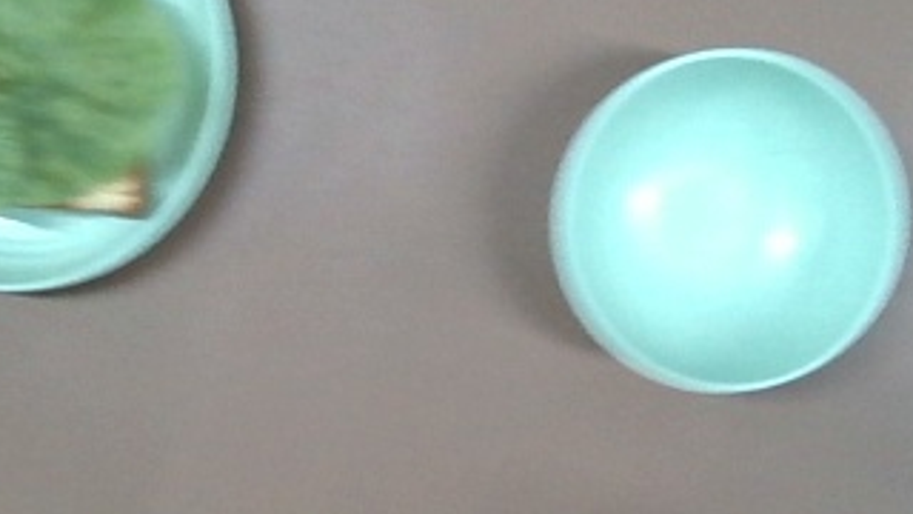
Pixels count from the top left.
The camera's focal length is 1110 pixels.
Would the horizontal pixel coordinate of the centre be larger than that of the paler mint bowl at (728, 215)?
No.
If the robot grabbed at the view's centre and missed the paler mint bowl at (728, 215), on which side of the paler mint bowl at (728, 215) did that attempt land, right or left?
Left.
